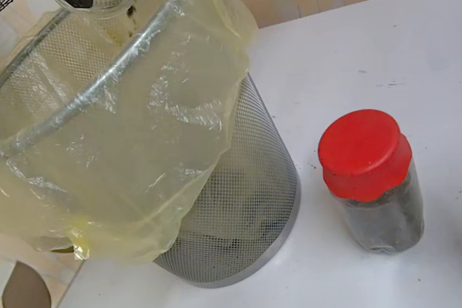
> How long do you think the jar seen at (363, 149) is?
approximately 0.13m
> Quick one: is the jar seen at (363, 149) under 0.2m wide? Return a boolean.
true
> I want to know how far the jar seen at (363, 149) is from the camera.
approximately 0.28m
